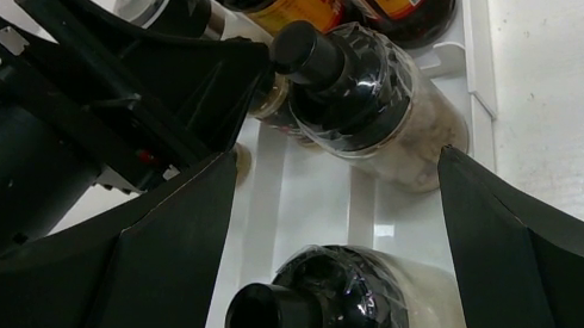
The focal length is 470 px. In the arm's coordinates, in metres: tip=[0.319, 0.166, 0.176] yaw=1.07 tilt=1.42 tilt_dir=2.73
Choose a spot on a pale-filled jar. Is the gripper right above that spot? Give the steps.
Pale-filled jar: pixel (325, 322)
Going straight down, the gripper lands at: (487, 250)
Offset right in the picture ≈ -0.026 m
Offset up in the picture ≈ -0.044 m
Picture right, in the arm's axes = (cos(yaw), sin(yaw)) = (cos(1.07), sin(1.07)) = (0.480, 0.877)
Picture up, in the arm's axes = (-sin(yaw), cos(yaw)) = (-0.877, 0.480)
Move = offset right × picture right + offset up × picture up = -0.026 × (0.480, 0.877) + (-0.044) × (-0.877, 0.480) = (0.026, -0.044) m
Target = tip + move = (0.319, 0.166) + (0.026, -0.044) = (0.345, 0.122) m
Distance to move = √(0.026² + (-0.044)²) = 0.051 m
Lined up (within 0.02 m)? 0.051 ≥ 0.02, so no
